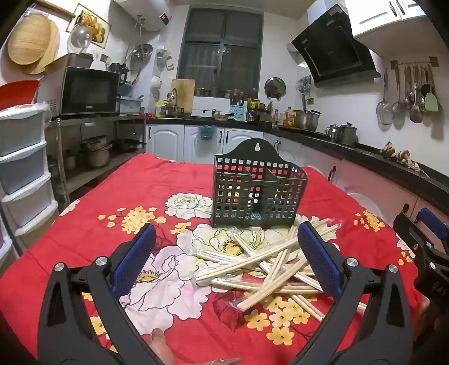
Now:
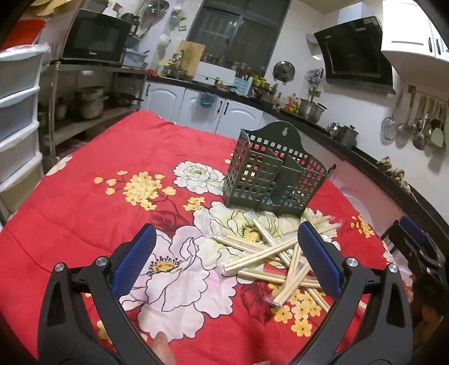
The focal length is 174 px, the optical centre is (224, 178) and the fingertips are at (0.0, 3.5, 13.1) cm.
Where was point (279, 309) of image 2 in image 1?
[255, 316]
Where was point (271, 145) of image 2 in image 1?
[247, 163]
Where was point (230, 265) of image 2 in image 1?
[202, 274]
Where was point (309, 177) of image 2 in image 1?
[293, 185]
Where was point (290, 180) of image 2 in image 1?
[271, 192]
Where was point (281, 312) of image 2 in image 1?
[256, 319]
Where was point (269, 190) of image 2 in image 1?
[250, 206]
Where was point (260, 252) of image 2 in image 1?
[236, 262]
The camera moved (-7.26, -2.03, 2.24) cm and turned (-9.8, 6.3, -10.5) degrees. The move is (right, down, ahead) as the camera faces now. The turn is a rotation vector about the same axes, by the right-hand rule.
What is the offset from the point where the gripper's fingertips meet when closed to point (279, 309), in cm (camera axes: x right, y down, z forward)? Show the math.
In image 1: (255, 316)
Lens distortion: too large to triangulate
Estimated depth ~ 14.8 cm
Right of the camera ~ 6.3 cm
Down from the camera ~ 14.9 cm
From the fingertips = (right, down, depth) - fingertips = (6.3, 14.9, 14.8) - (0.0, 3.5, 13.1) = (6.3, 11.4, 1.7) cm
Is that point where the fingertips would close? no
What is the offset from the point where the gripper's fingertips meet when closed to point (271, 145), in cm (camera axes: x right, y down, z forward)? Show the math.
In image 1: (247, 163)
Lens distortion: small
Without the rotation = (247, 163) rotated by (9.8, -6.3, 10.5) degrees = (233, 136)
Disparity in x = 233 - 271 = -38 px
Pixels from centre = 233 - 224 = 9 px
Depth = (focal length * move right - pixels from centre * move ahead) / disparity = (174 * (-7.26) - 9 * 2.24) / (-38) = (-1263.24 - 20.16) / (-38) = -1283.4 / (-38) = 33.8 cm
Right of the camera ~ 9.6 cm
Down from the camera ~ -6.8 cm
From the fingertips = (right, down, depth) - fingertips = (9.6, -6.8, 33.8) - (0.0, 3.5, 13.1) = (9.6, -10.3, 20.7) cm
Is that point where the fingertips would close? no
